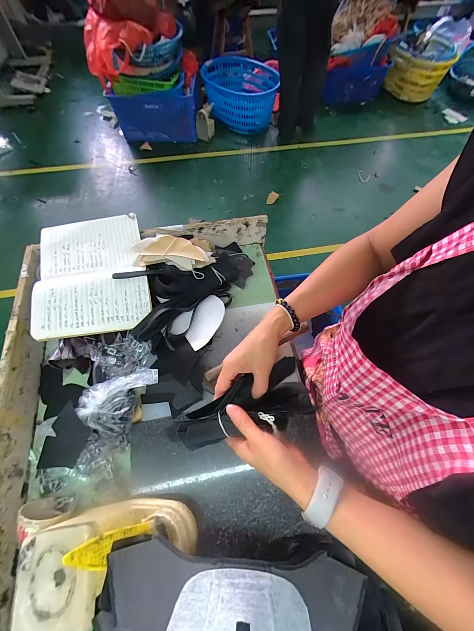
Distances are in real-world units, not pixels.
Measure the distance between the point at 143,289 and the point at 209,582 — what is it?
464 mm

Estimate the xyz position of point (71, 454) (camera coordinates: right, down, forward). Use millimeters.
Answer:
(-288, 243, 443)

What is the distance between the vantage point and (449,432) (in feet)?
0.57

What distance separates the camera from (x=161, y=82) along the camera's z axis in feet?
6.24

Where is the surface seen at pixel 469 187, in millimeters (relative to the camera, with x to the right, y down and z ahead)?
(190, -104, 208)

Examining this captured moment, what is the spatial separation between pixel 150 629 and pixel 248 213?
6.926 ft

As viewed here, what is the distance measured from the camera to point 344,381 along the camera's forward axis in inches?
9.26

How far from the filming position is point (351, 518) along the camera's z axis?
25.9 centimetres

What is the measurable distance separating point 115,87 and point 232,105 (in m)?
0.94

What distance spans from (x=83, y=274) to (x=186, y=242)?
22.6cm

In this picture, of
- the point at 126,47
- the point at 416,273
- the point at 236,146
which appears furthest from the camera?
the point at 236,146

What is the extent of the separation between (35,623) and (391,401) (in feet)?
1.52

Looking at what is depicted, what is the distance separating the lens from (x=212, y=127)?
224.5 centimetres

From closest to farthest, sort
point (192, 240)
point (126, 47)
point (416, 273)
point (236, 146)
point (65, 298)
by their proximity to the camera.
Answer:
point (416, 273) < point (65, 298) < point (192, 240) < point (126, 47) < point (236, 146)

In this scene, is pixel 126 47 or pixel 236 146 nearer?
pixel 126 47

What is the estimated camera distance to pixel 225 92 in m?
2.14

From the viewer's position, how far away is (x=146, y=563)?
29.9cm

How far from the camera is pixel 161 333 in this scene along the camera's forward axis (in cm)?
53.0

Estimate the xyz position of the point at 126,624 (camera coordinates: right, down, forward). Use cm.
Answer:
(-11.7, 32.9, 27.0)

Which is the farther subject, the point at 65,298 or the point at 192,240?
the point at 192,240

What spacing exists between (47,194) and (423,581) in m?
2.66

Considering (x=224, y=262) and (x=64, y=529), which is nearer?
(x=64, y=529)

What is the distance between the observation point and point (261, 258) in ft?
2.22
